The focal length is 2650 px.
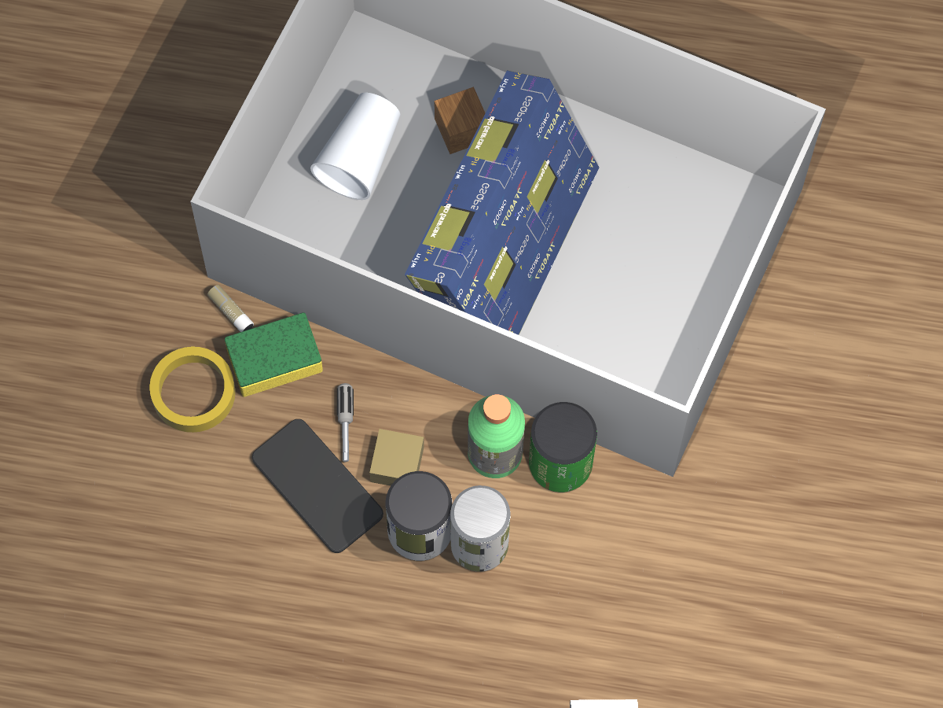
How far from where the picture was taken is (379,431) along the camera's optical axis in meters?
3.050

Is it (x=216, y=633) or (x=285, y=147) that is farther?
(x=285, y=147)

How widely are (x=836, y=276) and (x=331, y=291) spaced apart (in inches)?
24.10

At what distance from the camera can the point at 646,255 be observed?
3164 millimetres

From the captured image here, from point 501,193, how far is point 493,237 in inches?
1.96

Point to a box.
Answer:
(507,206)

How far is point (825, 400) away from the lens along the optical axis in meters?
3.103

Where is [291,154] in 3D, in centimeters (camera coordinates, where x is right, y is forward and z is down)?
(-21.7, 320.8, -24.1)

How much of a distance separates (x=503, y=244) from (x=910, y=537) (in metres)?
0.575

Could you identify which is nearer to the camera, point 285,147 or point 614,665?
point 614,665

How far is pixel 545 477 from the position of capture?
302.3cm

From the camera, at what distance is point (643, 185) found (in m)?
3.196

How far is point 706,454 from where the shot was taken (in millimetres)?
3078

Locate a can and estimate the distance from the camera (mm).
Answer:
[562,447], 2964 mm

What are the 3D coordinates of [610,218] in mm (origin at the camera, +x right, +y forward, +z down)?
(166, 3181, -162)

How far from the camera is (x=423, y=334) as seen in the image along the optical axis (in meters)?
3.005

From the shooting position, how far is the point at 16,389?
3102 mm

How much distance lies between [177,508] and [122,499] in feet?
0.212
